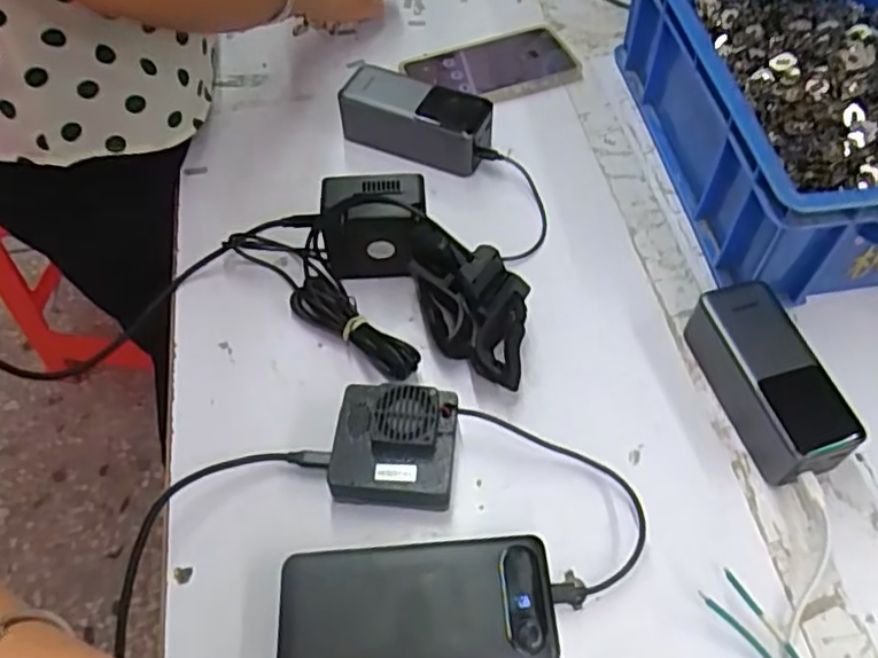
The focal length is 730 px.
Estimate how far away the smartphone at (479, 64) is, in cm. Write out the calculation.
Edges: (413, 78), (561, 39)
Physical size across the line of sight ≈ 15.4 cm
Size in pixels = sqrt((561 - 413)^2 + (78 - 39)^2) = 153 px
Distance from the camera = focal length * physical size / size in pixels = 730 * 15.4 / 153 = 73.5 cm
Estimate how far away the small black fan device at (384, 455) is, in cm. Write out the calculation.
Edges: (331, 447), (455, 447)
Physical size across the line of sight ≈ 8.2 cm
Size in pixels = 455 - 331 = 124 px
Distance from the camera = focal length * physical size / size in pixels = 730 * 8.2 / 124 = 48.3 cm
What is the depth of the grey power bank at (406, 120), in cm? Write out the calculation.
Edges: (338, 96), (491, 143)
Physical size across the line of sight ≈ 14.3 cm
Size in pixels = sqrt((491 - 338)^2 + (143 - 96)^2) = 160 px
Distance from the camera = focal length * physical size / size in pixels = 730 * 14.3 / 160 = 65.2 cm
